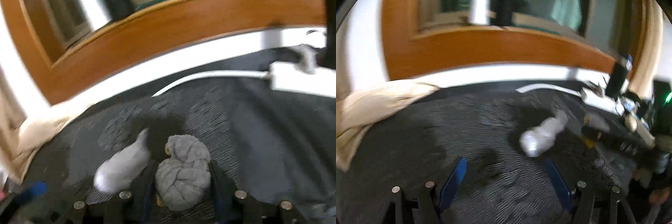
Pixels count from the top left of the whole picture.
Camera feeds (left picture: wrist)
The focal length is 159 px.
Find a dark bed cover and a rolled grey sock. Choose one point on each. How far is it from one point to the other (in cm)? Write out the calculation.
Dark bed cover: at (275, 129), depth ≈ 17.7 cm
Rolled grey sock: at (184, 175), depth ≈ 9.8 cm
Gap in the image plane ≈ 12.1 cm
Depth gap = 17.7 - 9.8 = 7.9 cm
Distance = √(gap in the image plane² + depth gap²) = √(12.1² + 7.9²) = 14.5 cm
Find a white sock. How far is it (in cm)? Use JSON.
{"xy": [123, 167], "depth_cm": 17.0}
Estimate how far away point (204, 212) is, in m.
0.14
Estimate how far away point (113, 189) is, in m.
0.16
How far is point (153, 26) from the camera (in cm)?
27.8
